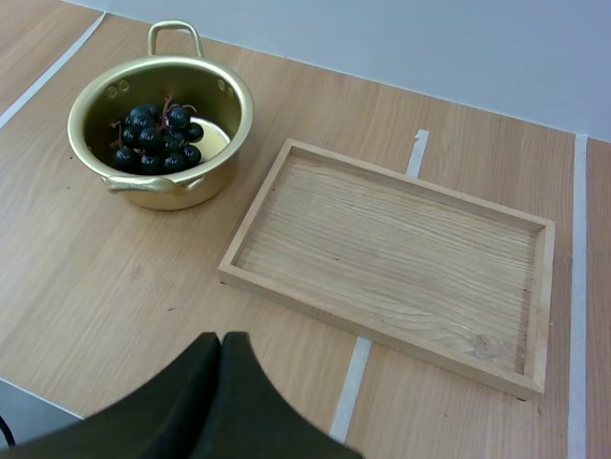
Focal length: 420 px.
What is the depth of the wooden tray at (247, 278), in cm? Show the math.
Actual size: about 26.2 cm
Opposite edges: (253, 199), (548, 314)
Size in pixels = sqrt((548 - 253)^2 + (314 - 199)^2) = 317 px
Depth = focal length * actual size / size in pixels = 420 * 26.2 / 317 = 34.7 cm
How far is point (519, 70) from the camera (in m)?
0.430
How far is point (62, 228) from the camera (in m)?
0.398
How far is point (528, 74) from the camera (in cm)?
42.9
